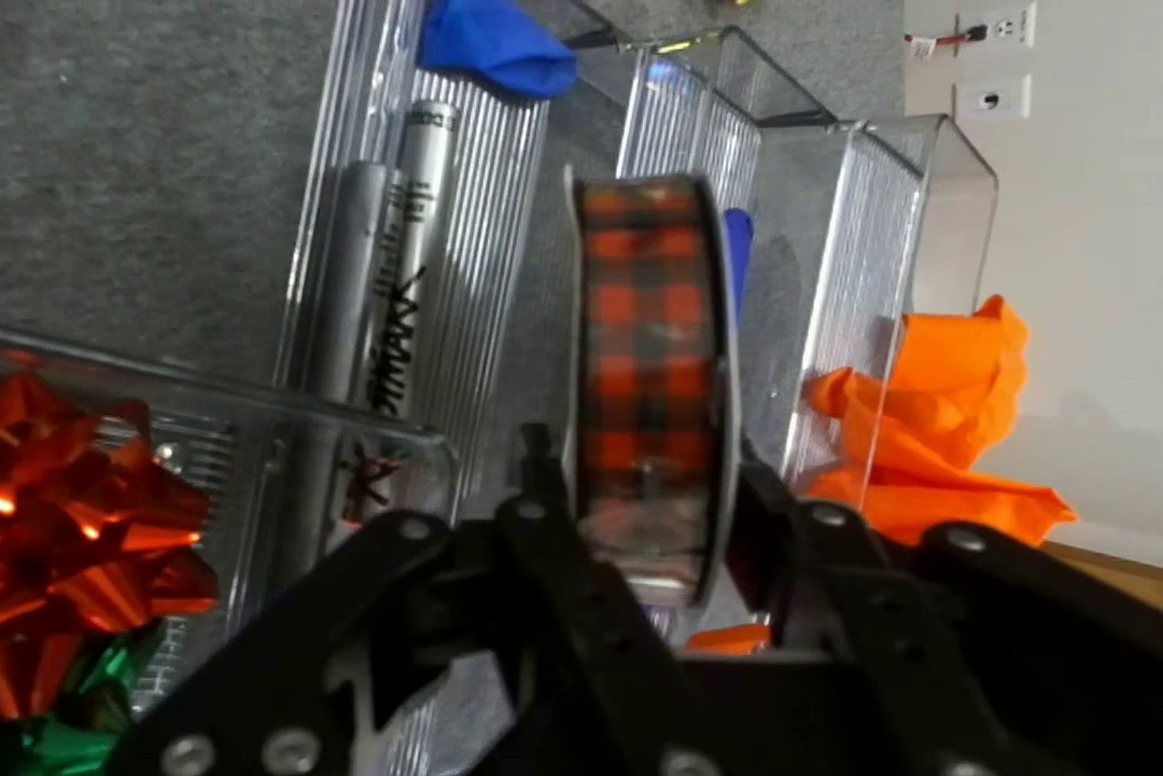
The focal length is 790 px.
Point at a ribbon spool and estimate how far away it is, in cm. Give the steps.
Location: (655, 461)
Edges: (575, 392), (734, 391)
Apparent size = √((734 - 575)² + (392 - 391)²) = 159 px
Actual size ≈ 2.9 cm
Distance from the camera = focal length · actual size / apparent size = 790 · 2.9 / 159 = 14.4 cm
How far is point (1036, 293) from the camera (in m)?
1.887
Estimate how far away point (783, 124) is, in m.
0.377
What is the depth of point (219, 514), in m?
0.201
